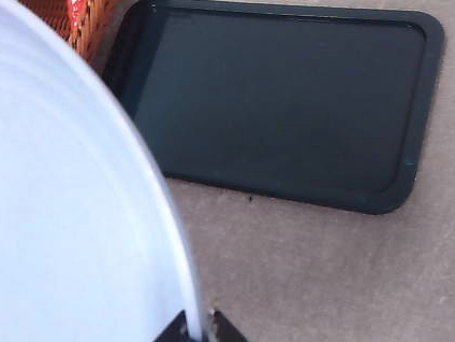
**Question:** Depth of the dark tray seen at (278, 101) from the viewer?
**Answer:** I'd say 15.0 inches.

